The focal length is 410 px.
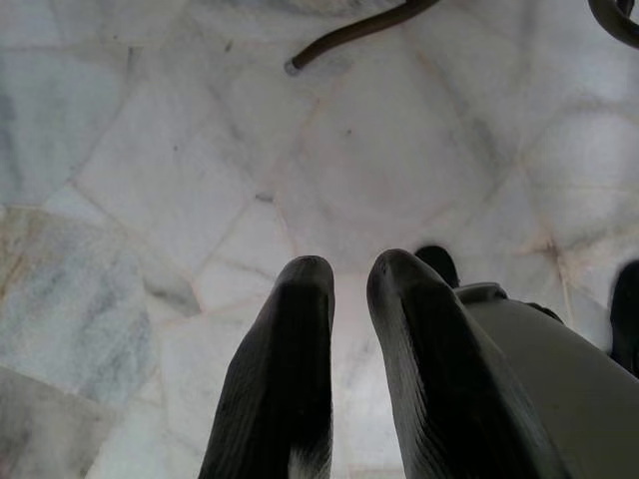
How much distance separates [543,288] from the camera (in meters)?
0.615

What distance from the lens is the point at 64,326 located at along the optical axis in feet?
2.534

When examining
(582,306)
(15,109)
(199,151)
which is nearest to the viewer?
(582,306)

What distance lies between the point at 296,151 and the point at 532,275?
424 millimetres

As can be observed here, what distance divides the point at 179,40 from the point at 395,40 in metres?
0.389

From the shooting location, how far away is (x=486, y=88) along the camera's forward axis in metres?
0.631

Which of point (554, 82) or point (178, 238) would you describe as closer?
point (554, 82)

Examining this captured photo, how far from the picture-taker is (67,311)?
0.771 m

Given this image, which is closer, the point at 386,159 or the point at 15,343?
the point at 386,159

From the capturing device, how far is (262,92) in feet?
2.278

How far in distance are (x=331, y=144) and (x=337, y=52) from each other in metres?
0.151

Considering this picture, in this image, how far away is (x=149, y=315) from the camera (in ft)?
2.416

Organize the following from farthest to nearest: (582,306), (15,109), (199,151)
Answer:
(15,109), (199,151), (582,306)

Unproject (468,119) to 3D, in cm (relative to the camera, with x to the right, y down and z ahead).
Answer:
(22.9, -18.7, 63.5)

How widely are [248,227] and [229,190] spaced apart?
0.240 ft

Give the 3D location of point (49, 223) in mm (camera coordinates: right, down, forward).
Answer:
(-533, -29, 787)

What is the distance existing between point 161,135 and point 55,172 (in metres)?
0.247

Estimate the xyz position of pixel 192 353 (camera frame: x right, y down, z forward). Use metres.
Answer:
(-0.232, 0.206, 0.720)

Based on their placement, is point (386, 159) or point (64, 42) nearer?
point (386, 159)

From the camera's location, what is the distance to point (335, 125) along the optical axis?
0.670 meters

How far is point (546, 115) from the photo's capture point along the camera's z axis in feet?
2.027

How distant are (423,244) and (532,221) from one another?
167 mm

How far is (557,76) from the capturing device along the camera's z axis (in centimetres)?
61.5
